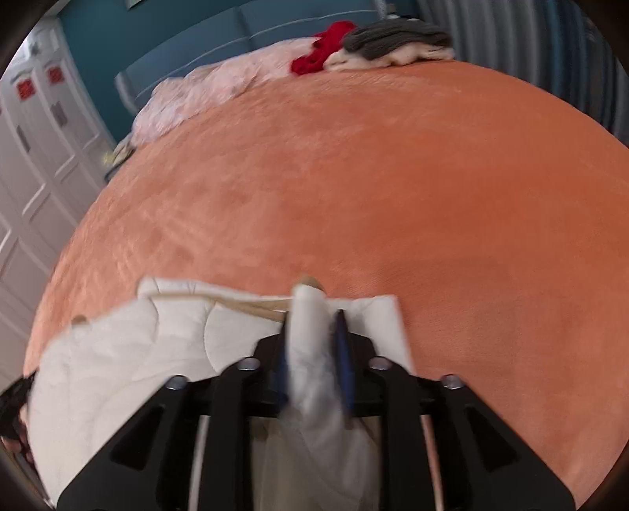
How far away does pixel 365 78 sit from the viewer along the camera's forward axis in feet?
1.840

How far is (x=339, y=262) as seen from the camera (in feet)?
0.557

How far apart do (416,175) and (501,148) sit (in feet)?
0.463

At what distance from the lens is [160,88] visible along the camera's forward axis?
981mm

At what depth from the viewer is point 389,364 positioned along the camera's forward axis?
0.252 ft

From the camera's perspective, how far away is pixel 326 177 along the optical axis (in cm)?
24.3

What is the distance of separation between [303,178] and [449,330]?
0.207m

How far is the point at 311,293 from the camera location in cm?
12.9

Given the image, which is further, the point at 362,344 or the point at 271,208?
the point at 271,208

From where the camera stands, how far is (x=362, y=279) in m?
0.156

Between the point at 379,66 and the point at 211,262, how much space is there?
900 mm

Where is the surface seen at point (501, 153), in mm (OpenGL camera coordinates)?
(222, 121, -204)

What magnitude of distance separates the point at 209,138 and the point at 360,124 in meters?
0.402

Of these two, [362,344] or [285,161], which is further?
[285,161]

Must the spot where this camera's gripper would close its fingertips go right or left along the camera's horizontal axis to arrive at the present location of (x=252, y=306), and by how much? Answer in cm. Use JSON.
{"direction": "left", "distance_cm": 4.1}

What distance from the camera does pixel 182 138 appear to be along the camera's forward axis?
0.684 meters

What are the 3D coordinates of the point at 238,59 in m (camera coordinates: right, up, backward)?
(-0.397, 1.029, -0.922)

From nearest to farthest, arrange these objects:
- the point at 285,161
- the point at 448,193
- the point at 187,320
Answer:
the point at 187,320 → the point at 448,193 → the point at 285,161

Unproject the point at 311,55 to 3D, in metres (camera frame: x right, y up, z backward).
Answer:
(-0.014, 0.941, -0.854)

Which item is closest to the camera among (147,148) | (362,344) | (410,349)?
(362,344)

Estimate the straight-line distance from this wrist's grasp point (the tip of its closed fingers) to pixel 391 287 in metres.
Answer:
0.053

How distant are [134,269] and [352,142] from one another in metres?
0.326

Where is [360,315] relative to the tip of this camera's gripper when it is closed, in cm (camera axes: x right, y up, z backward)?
(2.5, 0.3, -0.2)

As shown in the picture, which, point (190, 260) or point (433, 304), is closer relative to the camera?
point (433, 304)

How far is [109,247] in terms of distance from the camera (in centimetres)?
32.9

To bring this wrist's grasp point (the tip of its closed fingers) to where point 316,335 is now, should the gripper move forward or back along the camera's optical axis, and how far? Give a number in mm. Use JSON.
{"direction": "back", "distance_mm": 20}

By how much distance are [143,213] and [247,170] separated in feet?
0.743
